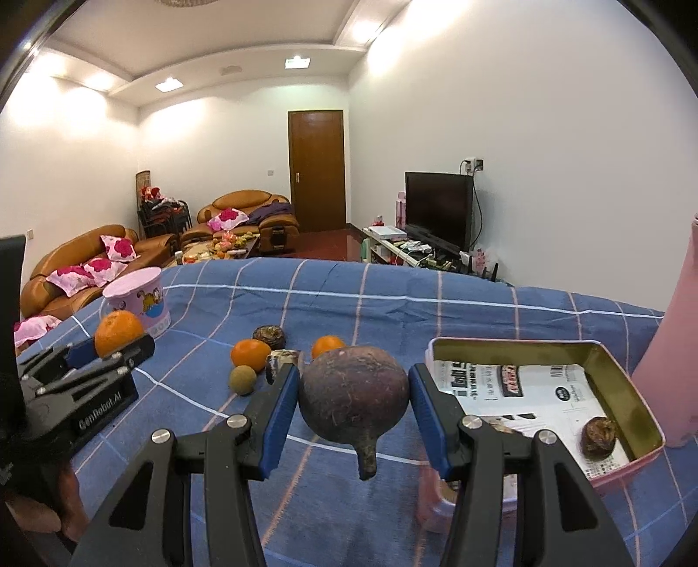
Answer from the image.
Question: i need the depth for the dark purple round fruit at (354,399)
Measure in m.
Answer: Around 0.094 m

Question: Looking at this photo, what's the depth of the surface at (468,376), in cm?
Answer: Around 22.6 cm

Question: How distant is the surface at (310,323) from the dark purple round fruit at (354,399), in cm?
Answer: Around 21.5 cm

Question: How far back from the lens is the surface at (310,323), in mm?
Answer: Around 304 mm

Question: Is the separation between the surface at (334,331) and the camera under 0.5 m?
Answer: Yes

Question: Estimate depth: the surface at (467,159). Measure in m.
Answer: Around 1.408 m

